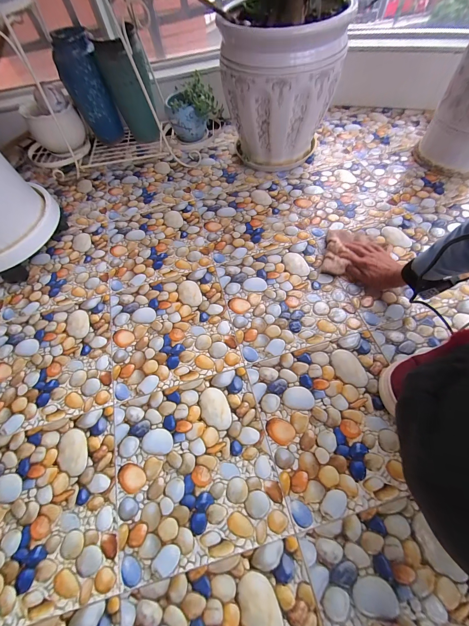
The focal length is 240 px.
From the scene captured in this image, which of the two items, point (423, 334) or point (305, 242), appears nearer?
point (423, 334)

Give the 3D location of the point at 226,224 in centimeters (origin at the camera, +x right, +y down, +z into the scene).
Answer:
(-2.4, -27.5, 75.1)

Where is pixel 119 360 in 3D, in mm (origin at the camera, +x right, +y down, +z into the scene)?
(-272, 112, 568)

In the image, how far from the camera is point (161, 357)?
0.564 meters

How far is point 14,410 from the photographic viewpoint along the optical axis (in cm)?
53.0

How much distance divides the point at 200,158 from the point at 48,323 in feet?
2.480

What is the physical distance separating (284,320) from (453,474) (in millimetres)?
399

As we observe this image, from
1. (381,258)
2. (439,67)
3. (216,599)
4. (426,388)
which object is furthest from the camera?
(439,67)

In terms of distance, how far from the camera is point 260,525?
16.24 inches

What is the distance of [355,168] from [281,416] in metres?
0.842

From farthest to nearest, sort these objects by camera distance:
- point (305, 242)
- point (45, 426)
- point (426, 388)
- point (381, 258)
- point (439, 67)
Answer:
point (439, 67)
point (305, 242)
point (381, 258)
point (45, 426)
point (426, 388)

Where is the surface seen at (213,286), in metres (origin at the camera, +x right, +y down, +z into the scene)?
(-0.056, -0.072, 0.647)

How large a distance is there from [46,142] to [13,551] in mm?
1093

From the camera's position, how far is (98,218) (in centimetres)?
80.5

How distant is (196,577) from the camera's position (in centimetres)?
38.6

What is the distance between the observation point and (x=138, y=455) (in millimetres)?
474

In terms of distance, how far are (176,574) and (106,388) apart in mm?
352

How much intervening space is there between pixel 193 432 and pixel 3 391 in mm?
454

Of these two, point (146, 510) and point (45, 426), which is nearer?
point (146, 510)

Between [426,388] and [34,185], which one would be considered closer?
[426,388]

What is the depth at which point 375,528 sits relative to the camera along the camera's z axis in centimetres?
39.9

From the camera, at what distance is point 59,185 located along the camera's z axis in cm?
90.0

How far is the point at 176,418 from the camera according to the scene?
1.639 feet
